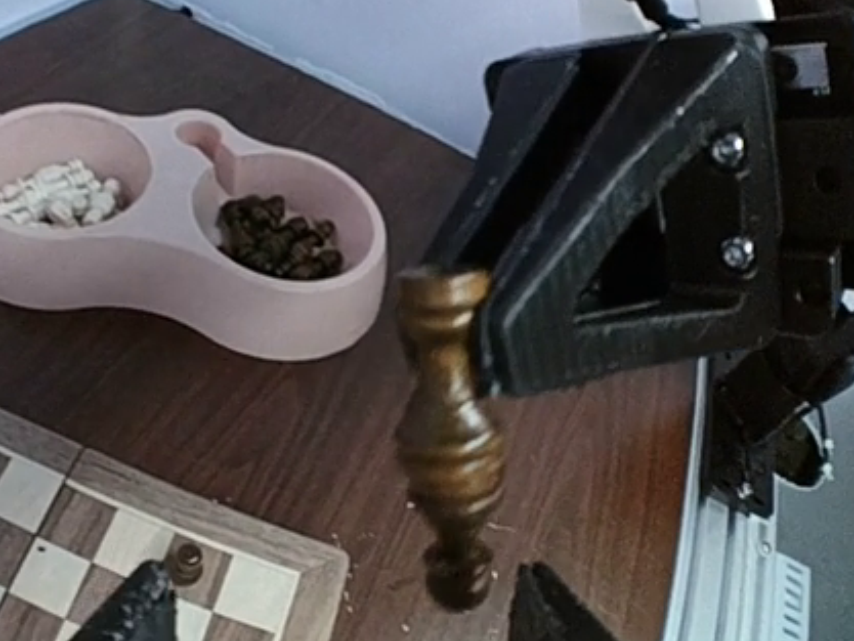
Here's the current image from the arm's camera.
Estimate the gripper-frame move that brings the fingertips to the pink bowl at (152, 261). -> Left: 115 mm; down: 89 mm; forward: 297 mm.
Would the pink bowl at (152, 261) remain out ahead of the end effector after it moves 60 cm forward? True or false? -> False.
